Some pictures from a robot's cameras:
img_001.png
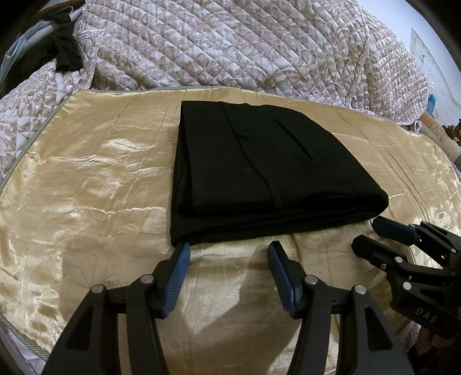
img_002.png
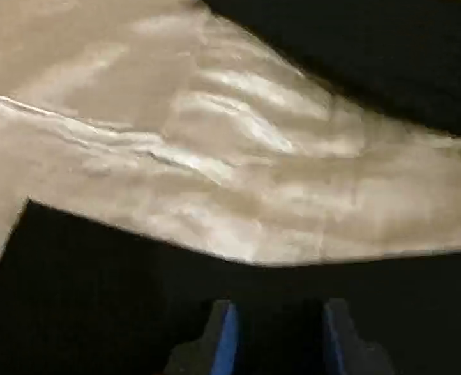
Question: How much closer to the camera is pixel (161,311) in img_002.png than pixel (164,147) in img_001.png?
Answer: 8.9 centimetres.

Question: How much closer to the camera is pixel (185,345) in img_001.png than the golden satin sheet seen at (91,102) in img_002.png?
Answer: 9.0 centimetres.

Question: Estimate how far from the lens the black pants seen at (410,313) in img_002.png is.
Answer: 11.4 centimetres.

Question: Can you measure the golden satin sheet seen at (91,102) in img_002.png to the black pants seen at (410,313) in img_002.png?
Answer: 15.3 centimetres.

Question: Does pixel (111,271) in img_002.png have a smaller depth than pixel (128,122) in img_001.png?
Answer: Yes.

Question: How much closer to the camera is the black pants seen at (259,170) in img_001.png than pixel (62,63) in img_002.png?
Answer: 5.0 centimetres.

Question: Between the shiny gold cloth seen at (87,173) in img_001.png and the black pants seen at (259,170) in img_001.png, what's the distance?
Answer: 19.1 centimetres.

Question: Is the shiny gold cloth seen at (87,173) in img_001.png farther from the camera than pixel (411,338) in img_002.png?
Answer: Yes.

